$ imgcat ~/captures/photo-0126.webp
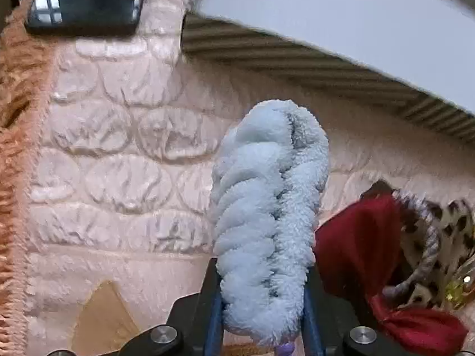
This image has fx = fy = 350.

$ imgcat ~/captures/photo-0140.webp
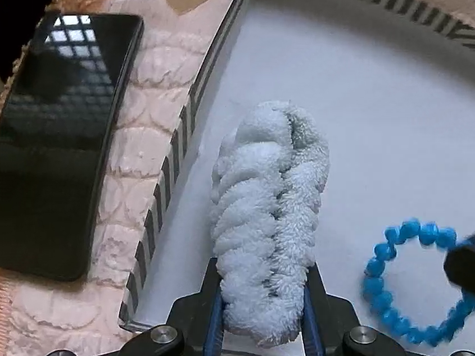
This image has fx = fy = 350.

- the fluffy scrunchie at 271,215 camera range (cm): 11
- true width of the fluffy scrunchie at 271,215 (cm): 4
